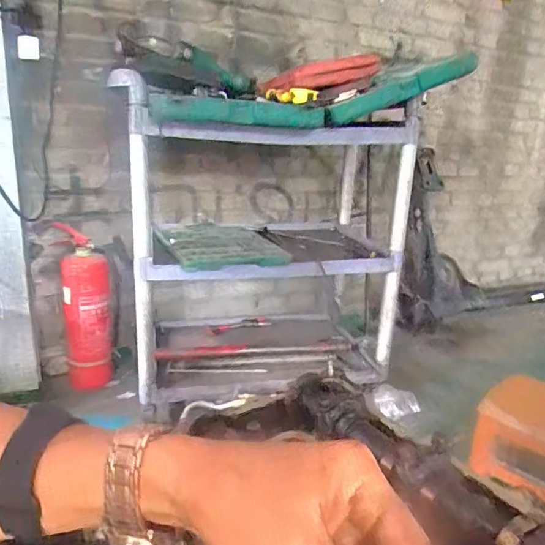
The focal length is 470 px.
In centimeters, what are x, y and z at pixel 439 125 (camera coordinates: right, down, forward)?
(68.6, -60.3, 195.2)

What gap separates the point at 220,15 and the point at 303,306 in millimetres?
1024

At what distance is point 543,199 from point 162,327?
201.1 centimetres

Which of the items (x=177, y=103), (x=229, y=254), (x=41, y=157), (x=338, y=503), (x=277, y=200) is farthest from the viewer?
(x=277, y=200)

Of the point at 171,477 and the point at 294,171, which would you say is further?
the point at 294,171

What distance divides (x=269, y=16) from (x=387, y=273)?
0.92 metres

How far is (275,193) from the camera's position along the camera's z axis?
5.574 feet

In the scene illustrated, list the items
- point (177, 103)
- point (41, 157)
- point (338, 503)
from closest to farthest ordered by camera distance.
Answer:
point (338, 503)
point (177, 103)
point (41, 157)

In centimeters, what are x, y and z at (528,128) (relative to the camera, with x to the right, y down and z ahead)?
(108.9, -61.2, 202.2)

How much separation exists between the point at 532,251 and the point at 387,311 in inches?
50.83

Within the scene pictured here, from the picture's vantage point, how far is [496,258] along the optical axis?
2163mm

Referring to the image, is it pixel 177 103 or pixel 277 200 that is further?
pixel 277 200

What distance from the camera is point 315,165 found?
5.596 ft

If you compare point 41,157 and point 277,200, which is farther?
point 277,200

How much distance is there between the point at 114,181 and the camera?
1.44 m

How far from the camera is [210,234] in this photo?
1.40m

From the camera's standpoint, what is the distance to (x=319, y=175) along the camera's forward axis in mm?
1739

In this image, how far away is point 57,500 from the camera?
24.3 cm

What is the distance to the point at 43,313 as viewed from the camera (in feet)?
4.58

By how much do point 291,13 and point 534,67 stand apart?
1.18m

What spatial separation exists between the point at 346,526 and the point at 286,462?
0.171 feet

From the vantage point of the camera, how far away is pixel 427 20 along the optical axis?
73.02 inches

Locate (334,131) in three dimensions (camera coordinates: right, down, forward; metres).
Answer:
(0.149, -0.336, 1.135)
